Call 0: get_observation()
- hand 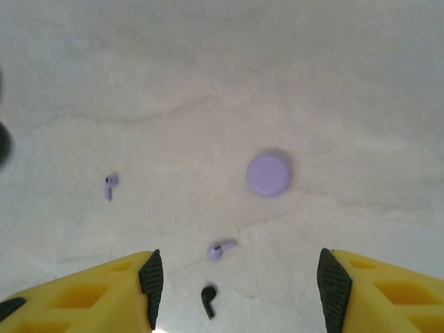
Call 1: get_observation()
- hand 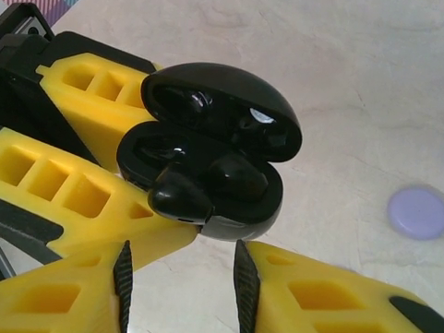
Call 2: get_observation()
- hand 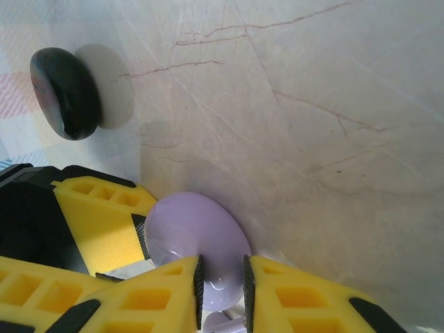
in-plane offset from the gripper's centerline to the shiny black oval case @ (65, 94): Left: 8 centimetres and up: 5 centimetres.
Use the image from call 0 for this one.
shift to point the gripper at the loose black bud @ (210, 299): Left: 3 centimetres and down: 20 centimetres.
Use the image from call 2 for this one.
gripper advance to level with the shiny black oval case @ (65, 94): 7 centimetres.
